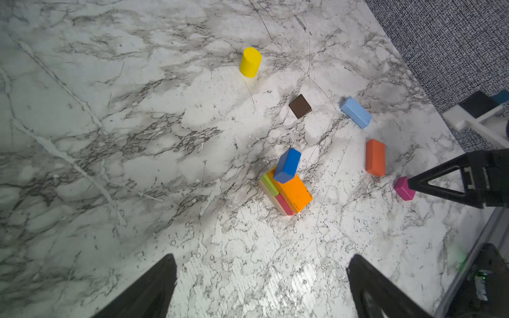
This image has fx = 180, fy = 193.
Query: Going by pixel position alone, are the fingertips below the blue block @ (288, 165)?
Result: Yes.
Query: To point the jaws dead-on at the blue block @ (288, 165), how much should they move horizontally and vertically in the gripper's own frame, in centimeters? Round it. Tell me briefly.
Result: 3 cm right and 0 cm up, then it's aligned.
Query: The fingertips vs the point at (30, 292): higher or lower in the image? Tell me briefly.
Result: The fingertips are higher in the image.
